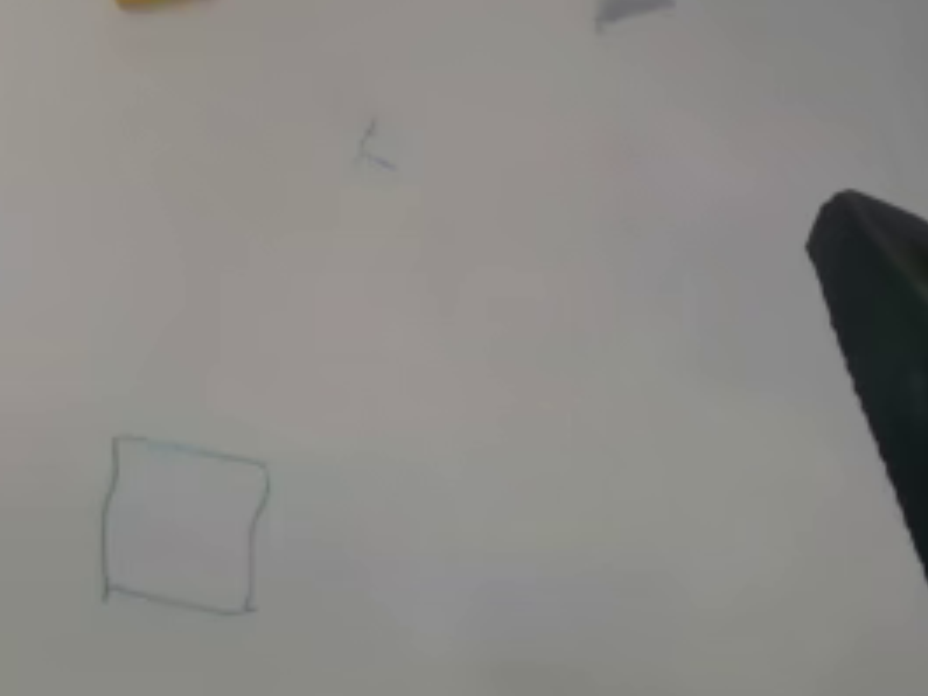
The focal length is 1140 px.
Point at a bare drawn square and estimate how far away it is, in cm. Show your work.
Pixel: (190, 494)
Endpoints: (173, 604), (194, 448)
Apparent size = sqrt((194 - 173)^2 + (604 - 448)^2) = 157 px
Actual size ≈ 4.8 cm
Distance from the camera = focal length * actual size / apparent size = 1140 * 4.8 / 157 = 34.9 cm
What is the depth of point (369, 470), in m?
0.362
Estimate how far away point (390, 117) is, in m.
0.385
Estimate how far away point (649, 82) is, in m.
0.391
